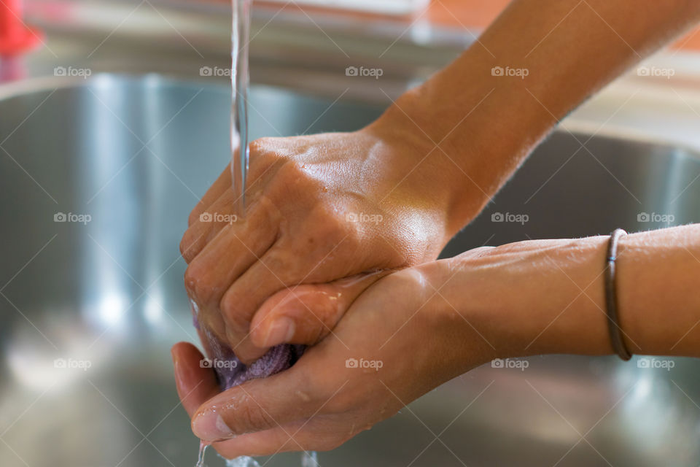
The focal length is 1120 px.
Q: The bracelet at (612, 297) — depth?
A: Depth: 18.1 inches.
